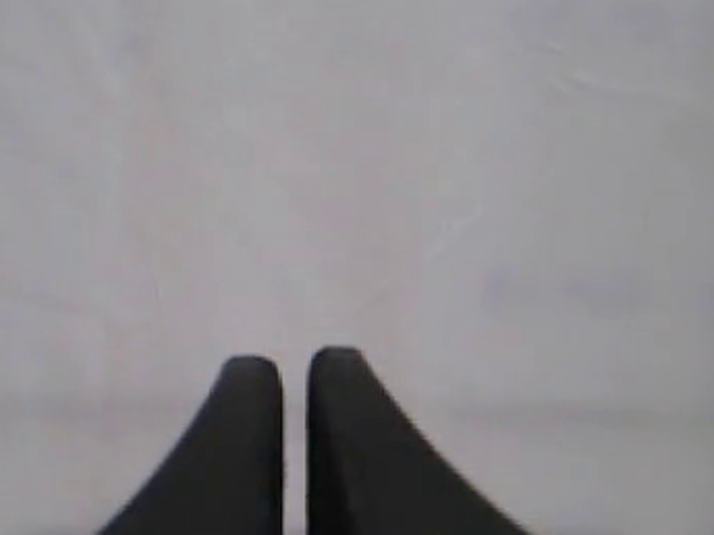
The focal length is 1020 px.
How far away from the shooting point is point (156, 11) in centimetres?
68.6

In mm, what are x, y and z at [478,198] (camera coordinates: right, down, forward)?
(86, -50, 742)

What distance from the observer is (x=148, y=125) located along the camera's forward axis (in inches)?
27.84

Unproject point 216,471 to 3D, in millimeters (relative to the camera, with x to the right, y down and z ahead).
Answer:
(-12, 17, 88)

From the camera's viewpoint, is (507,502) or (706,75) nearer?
(706,75)

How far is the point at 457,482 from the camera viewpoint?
0.291ft

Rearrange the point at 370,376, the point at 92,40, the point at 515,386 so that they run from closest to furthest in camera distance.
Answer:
the point at 370,376 < the point at 92,40 < the point at 515,386

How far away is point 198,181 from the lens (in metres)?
0.721

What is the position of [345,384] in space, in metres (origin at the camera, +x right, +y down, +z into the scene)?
(-0.001, 0.012, 0.107)

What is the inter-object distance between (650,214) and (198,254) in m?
0.324

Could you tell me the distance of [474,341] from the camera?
772 millimetres

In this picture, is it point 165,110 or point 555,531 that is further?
point 555,531

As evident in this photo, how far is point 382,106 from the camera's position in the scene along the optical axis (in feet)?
2.354

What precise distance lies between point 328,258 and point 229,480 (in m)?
0.660

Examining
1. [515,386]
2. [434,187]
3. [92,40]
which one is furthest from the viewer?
[515,386]

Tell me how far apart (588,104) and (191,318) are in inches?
12.64

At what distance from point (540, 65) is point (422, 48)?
0.272ft

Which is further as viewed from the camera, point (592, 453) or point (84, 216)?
point (592, 453)

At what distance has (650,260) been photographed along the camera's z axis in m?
0.764

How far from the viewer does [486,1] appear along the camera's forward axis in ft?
2.306

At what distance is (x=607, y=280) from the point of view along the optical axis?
30.18 inches

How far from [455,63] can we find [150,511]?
65.8cm

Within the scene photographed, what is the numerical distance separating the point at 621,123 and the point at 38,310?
43.9 centimetres
